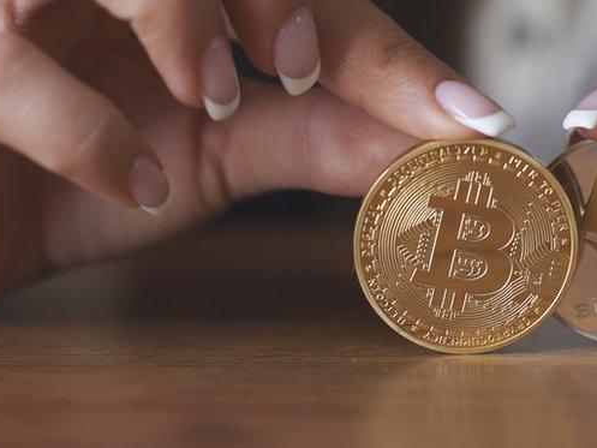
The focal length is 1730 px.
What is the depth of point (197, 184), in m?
0.368
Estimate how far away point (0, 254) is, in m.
0.362
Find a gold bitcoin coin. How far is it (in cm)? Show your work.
Pixel: (464, 244)
Opposite edges: (358, 270), (574, 220)
Apparent span = sqrt((574 - 358)^2 + (270 - 220)^2) = 222 px
Actual span: about 3.9 cm
Distance from the camera = focal length * actual span / apparent span = 1730 * 3.9 / 222 = 30.4 cm
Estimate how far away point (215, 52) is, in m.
0.310
